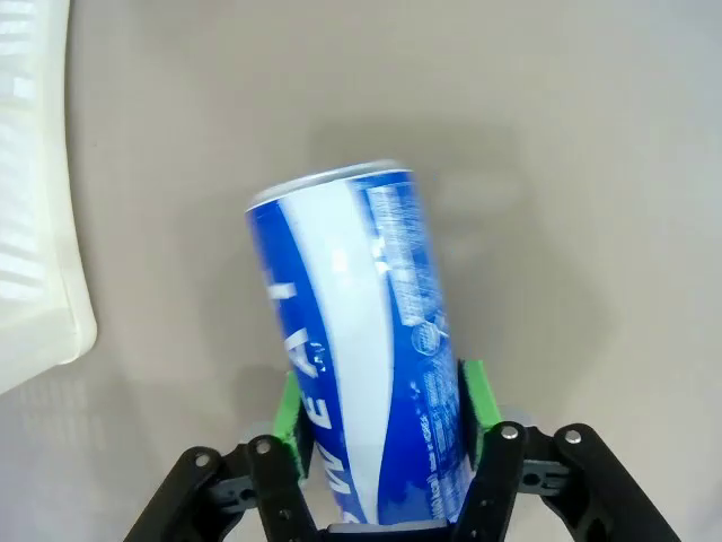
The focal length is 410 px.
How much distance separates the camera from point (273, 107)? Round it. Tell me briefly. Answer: That's 14 centimetres.
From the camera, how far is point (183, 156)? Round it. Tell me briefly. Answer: About 15 centimetres.
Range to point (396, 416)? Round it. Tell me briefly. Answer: Roughly 11 centimetres.
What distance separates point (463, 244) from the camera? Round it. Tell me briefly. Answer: Close to 15 centimetres.
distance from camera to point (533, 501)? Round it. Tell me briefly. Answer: Point (533, 501) sits about 17 centimetres away.
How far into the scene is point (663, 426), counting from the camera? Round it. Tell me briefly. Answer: Somewhere near 16 centimetres.
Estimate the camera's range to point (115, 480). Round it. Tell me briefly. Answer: It's about 18 centimetres away.
